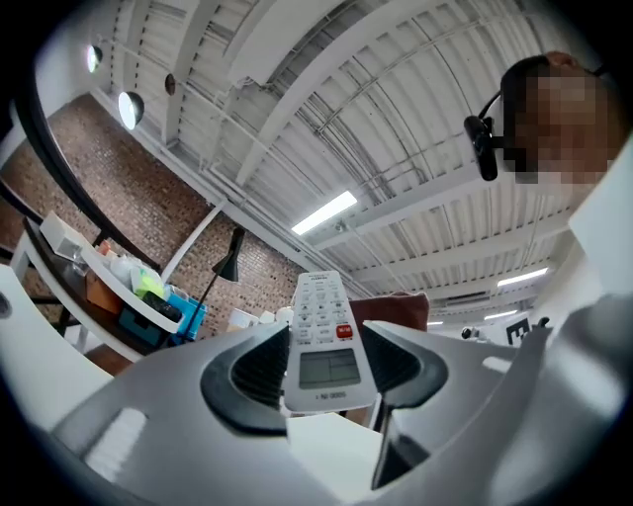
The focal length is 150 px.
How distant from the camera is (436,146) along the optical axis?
130.0cm

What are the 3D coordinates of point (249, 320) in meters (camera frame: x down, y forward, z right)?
(0.499, 0.939, -0.491)

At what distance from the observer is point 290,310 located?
0.991m

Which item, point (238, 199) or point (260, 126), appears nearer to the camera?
point (260, 126)

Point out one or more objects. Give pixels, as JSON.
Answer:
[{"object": "remote control", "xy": [323, 341]}]

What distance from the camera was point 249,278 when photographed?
2.485 metres

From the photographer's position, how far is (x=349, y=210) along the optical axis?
2481mm

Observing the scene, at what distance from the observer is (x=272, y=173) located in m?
2.266

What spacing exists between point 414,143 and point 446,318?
19.776ft

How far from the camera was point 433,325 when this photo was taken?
4.584 m

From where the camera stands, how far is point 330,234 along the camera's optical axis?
2712 millimetres

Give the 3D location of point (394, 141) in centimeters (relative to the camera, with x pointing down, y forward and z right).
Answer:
(-128.7, 145.0, 88.3)

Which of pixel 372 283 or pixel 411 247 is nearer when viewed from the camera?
pixel 411 247

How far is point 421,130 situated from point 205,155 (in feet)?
10.232

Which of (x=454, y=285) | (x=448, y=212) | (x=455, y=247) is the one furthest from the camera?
(x=454, y=285)

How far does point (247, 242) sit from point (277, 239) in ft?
2.079

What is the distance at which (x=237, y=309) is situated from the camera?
90.9 cm

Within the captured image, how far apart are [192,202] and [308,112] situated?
2.329 m
